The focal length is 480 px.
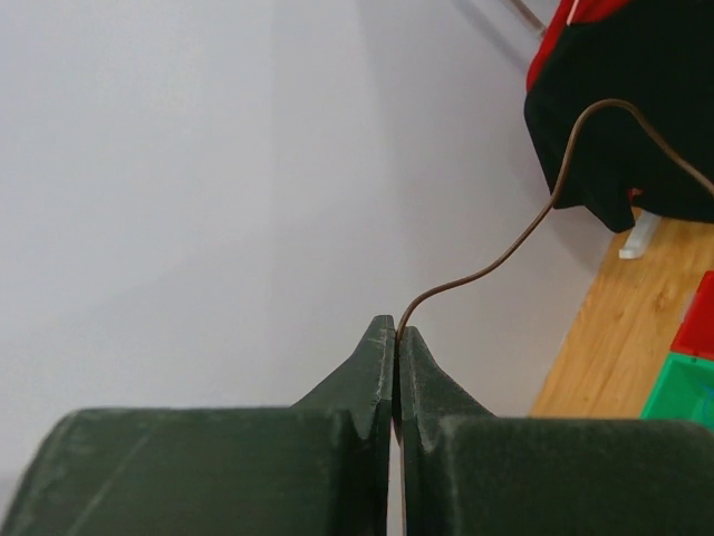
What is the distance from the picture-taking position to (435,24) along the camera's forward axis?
72.1 cm

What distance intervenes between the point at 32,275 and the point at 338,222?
1.187ft

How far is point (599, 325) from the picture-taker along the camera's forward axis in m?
0.781

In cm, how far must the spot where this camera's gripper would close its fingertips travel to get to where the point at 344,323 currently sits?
54.9

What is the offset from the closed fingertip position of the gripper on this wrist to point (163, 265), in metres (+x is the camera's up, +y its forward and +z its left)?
(0.023, 0.461, 0.248)

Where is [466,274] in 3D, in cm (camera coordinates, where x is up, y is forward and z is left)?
(-1.0, 73.6, -17.1)

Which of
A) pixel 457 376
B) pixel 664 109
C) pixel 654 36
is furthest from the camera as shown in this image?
pixel 457 376

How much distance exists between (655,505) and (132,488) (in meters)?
0.034

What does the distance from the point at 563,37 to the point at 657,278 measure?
1.347 feet

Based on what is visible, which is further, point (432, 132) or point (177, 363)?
point (432, 132)

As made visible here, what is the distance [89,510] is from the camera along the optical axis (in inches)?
1.25

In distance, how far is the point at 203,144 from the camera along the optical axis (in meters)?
0.620

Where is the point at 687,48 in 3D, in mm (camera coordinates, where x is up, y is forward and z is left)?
(269, 552, -405)

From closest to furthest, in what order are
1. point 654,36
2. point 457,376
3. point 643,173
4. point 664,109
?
point 654,36
point 664,109
point 643,173
point 457,376

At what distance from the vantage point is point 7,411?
559 mm

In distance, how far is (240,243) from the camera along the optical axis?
641 millimetres

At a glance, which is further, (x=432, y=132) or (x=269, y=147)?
(x=432, y=132)

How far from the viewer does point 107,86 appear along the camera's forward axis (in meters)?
0.584

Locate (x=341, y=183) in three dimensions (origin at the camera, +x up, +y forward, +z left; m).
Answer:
(0.118, 0.684, 0.020)

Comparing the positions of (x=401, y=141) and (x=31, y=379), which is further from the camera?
(x=401, y=141)

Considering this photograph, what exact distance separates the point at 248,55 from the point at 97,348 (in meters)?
0.405

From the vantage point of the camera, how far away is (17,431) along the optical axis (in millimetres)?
562

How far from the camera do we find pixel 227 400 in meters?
0.643

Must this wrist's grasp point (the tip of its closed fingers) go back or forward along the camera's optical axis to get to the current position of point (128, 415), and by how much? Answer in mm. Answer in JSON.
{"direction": "back", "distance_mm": 113}

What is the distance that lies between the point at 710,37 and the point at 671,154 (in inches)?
5.73

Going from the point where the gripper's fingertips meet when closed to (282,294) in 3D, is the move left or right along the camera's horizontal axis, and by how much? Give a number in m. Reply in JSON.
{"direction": "left", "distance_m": 0.111}

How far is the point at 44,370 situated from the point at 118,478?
2.101 feet
